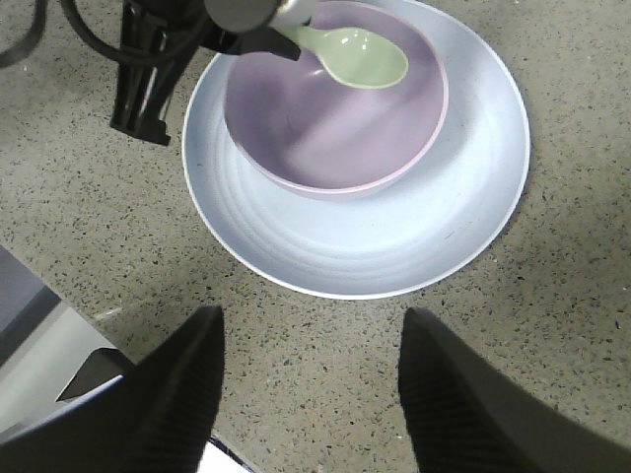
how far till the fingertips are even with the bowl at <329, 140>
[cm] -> approximately 23.5 cm
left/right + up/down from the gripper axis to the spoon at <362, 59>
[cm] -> right: 2.9 cm and up: 5.6 cm
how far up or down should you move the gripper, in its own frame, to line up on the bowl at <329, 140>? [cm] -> up: 0.1 cm
